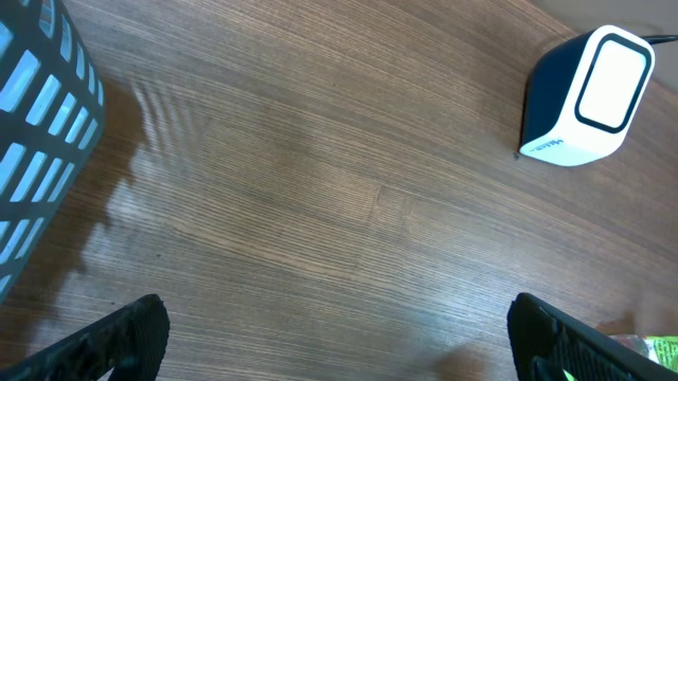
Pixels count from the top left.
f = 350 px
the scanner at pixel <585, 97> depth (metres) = 0.330
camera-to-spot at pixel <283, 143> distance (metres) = 0.309
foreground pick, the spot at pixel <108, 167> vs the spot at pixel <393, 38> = spot at pixel <108, 167>
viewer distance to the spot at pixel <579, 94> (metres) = 0.329
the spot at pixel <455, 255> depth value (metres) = 0.351
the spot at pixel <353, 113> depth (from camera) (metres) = 0.333
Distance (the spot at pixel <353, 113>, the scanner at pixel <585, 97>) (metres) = 0.225
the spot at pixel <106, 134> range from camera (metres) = 0.268
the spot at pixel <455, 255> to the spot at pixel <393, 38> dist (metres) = 0.232
